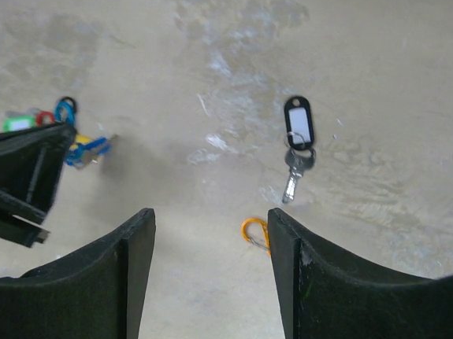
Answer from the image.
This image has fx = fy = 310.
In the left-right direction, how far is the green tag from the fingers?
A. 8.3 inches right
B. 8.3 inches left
B.
